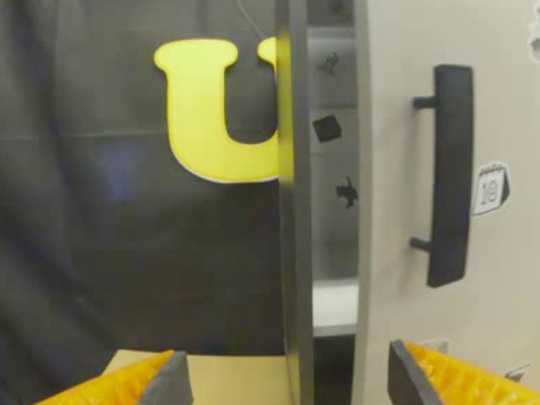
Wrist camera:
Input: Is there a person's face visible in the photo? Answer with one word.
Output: No
Input: Which is nearer to us in this shot, the cabinet at pixel (296, 183) or the spot at pixel (263, 246)? Use a full sentence.
Output: In the depth comparison of the cabinet at pixel (296, 183) and the spot at pixel (263, 246), the closer one is the cabinet at pixel (296, 183).
Input: What's the depth of the spot at pixel (135, 165) in this frame? Use a full sentence.
Output: From where the picture was taken, the spot at pixel (135, 165) is about 85.8 centimeters away.
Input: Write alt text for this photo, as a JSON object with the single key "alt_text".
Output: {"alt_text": "A robot gripper's view of a pale door with a dark handle, standing ajar in front of a dark backdrop."}
Input: If I'm looking through this camera, how far away is the spot at pixel (37, 254)? Use a full sentence.
Output: The distance between the lens and the spot at pixel (37, 254) is 87.9 centimeters.
Input: closer one? the spot at pixel (69, 29) / the spot at pixel (166, 382)
Use a full sentence.
Output: Looking at the spot at pixel (69, 29) and the spot at pixel (166, 382), what sits nearer the lens is the spot at pixel (166, 382).
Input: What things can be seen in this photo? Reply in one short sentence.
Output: There is a partly open cabinet with a black handle and stickers, a yellow letter U, a dark curtain-like backdrop, a yellowish surface and two orange-and-black gripper fingers.
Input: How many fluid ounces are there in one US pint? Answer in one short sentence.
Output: One US pint contains 16 US fluid ounces.
